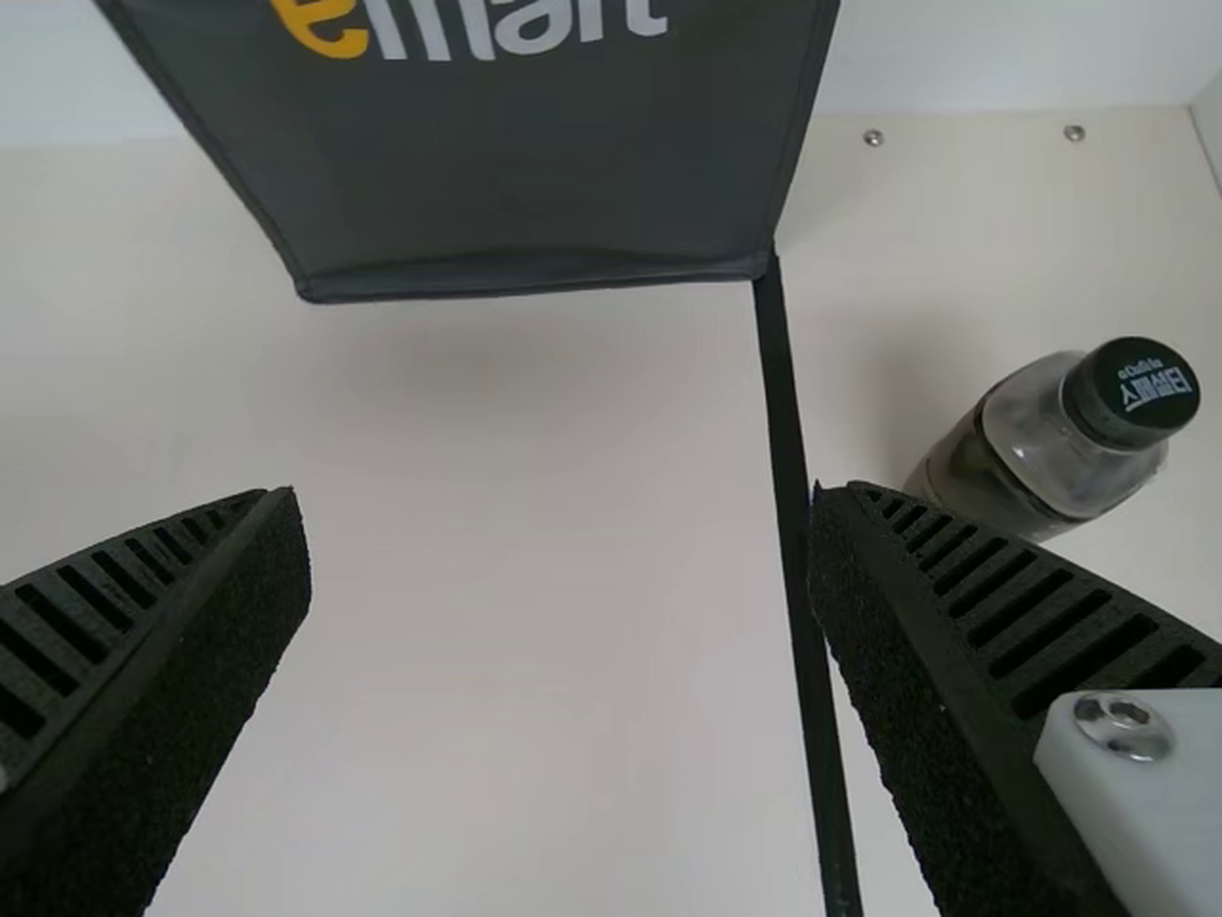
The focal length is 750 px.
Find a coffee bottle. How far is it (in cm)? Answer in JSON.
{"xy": [1047, 444], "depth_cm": 29.3}
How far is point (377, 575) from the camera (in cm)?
40.9
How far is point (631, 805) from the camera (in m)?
0.37
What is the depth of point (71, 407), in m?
0.45
